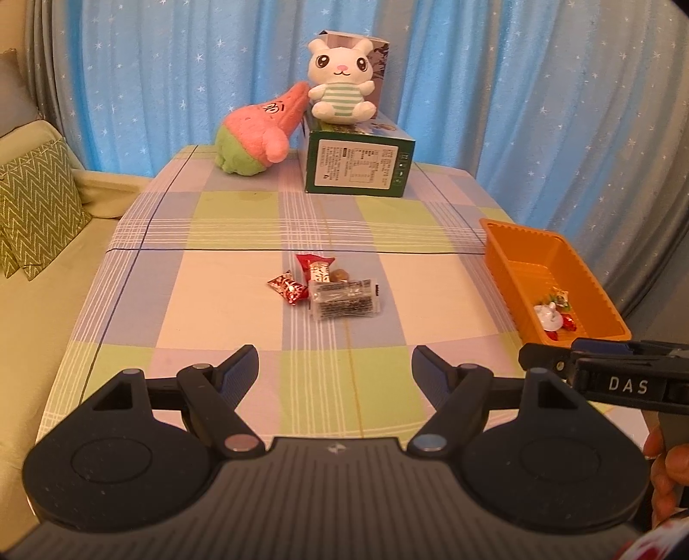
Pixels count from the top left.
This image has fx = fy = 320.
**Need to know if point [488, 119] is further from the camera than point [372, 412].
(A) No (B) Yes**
(B) Yes

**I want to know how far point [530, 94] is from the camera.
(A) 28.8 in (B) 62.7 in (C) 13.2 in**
(A) 28.8 in

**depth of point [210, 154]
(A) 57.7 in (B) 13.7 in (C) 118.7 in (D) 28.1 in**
(D) 28.1 in

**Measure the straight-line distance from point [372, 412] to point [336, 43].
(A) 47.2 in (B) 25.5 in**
(B) 25.5 in

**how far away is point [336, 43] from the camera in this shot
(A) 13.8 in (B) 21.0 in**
(B) 21.0 in

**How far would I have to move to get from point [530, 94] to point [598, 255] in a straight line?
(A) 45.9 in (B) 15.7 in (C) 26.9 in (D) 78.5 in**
(C) 26.9 in

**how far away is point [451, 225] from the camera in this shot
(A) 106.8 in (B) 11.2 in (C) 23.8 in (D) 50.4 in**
(C) 23.8 in

